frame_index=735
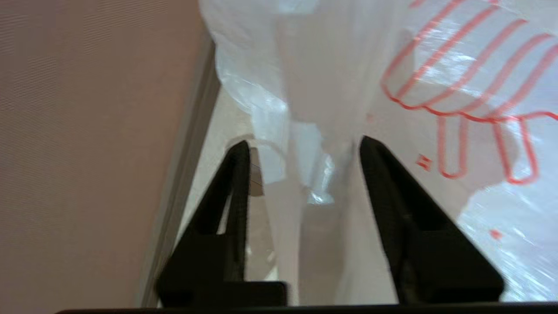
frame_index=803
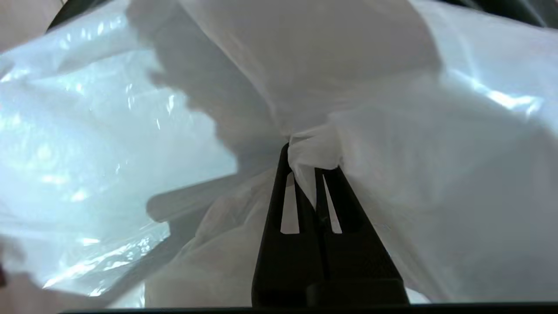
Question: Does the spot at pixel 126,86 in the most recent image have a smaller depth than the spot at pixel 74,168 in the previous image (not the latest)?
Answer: yes

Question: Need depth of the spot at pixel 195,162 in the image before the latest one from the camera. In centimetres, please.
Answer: 38.0

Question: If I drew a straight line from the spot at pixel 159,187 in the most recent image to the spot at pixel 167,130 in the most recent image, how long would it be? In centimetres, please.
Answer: 3.8

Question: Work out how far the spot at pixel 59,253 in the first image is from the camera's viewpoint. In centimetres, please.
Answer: 25.8

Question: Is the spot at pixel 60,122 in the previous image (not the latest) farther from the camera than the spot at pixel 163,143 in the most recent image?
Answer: yes

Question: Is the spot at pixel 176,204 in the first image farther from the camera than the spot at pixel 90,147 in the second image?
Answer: yes

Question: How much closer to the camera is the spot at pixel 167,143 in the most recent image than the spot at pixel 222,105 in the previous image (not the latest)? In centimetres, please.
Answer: 20.0

